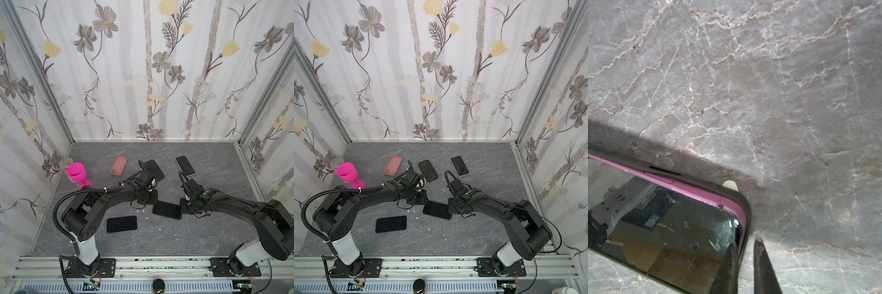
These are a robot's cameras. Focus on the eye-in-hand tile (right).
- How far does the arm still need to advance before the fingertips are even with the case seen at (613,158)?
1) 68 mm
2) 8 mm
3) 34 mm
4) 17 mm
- 3)
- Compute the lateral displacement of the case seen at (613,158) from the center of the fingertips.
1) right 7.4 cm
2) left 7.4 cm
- 2)
